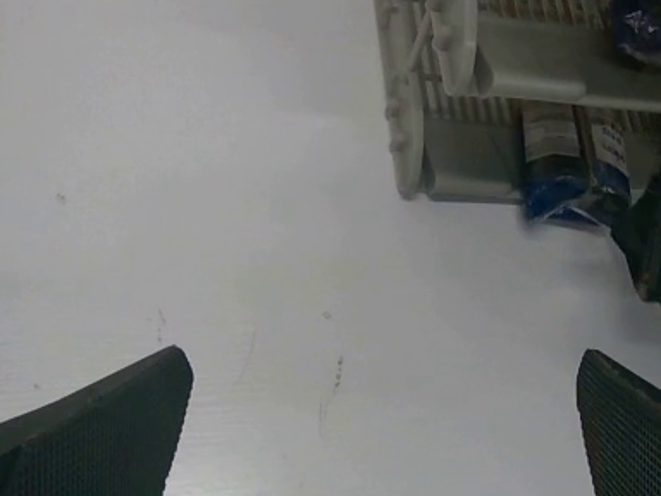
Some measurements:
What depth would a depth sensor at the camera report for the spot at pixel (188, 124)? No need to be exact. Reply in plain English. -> Looking through the camera, the spot at pixel (188, 124) is about 47 cm away.
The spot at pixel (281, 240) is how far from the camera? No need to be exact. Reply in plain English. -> Relative to the camera, the spot at pixel (281, 240) sits at a depth of 44 cm.
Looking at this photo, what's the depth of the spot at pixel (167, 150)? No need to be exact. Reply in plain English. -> From the look of it, the spot at pixel (167, 150) is 46 cm from the camera.
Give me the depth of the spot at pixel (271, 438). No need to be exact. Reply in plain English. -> The spot at pixel (271, 438) has a depth from the camera of 38 cm.
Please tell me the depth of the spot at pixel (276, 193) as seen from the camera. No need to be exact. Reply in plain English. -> The estimated depth of the spot at pixel (276, 193) from the camera is 45 cm.
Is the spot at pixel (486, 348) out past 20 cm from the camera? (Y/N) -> Y
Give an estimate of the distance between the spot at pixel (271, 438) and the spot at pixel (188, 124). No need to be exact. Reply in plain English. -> The direct distance between the spot at pixel (271, 438) and the spot at pixel (188, 124) works out to 22 cm.
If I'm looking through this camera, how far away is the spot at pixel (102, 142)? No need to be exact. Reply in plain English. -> The estimated depth of the spot at pixel (102, 142) from the camera is 45 cm.
